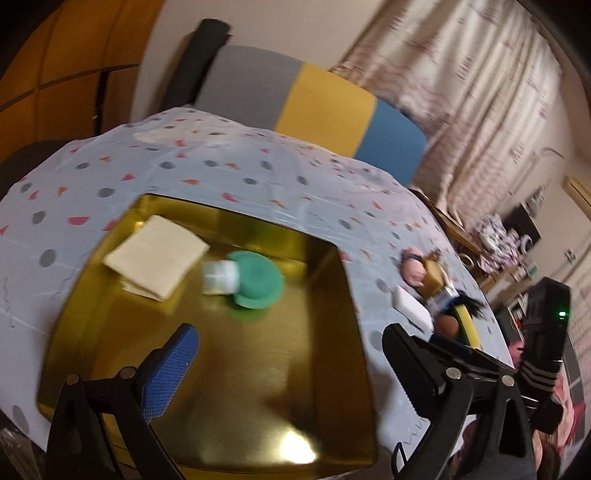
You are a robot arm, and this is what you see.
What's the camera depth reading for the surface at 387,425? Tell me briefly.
The surface at 387,425 sits about 7.9 inches away.
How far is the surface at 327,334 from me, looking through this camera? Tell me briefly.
10.3 inches or so.
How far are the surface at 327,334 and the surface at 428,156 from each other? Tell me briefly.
I get 54.1 inches.
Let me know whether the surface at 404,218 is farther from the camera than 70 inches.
No.
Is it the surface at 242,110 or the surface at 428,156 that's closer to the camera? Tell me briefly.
I'd say the surface at 242,110.
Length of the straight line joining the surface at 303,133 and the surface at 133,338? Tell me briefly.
About 38.5 inches apart.
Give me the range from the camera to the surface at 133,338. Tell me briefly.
Around 6.7 inches.
